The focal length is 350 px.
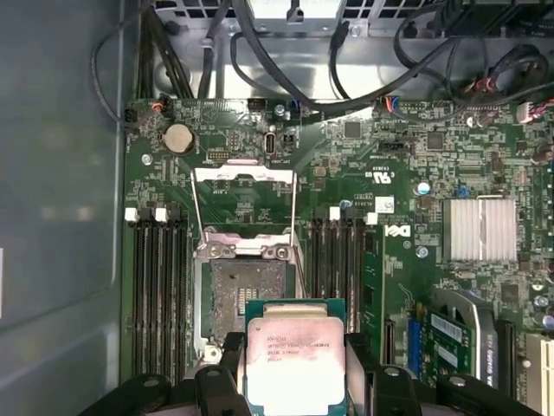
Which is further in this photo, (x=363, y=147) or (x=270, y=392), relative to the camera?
(x=363, y=147)

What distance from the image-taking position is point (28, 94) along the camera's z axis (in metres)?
0.152

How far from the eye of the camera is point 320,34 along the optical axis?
256 mm

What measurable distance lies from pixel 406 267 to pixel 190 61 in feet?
0.727

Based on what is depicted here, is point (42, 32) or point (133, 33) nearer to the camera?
point (42, 32)

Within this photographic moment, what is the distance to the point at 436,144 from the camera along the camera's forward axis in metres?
0.240

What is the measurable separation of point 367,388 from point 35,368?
6.10 inches

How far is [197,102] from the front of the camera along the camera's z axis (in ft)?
0.808

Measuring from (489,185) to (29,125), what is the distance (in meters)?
0.275

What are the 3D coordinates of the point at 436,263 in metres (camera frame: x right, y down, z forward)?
(0.113, 0.036, 0.238)

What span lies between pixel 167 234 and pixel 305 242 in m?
0.097

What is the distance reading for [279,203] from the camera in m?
0.242

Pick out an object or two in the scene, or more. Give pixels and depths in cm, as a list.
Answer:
- thin silver cpu cover [244, 173]: 24.1 cm

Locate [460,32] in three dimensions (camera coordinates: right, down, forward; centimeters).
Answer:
(10.6, -10.2, 19.4)

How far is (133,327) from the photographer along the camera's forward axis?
0.239 m

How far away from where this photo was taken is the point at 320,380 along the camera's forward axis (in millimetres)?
150

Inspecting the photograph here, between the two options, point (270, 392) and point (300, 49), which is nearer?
point (270, 392)

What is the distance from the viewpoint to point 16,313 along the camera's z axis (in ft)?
0.493
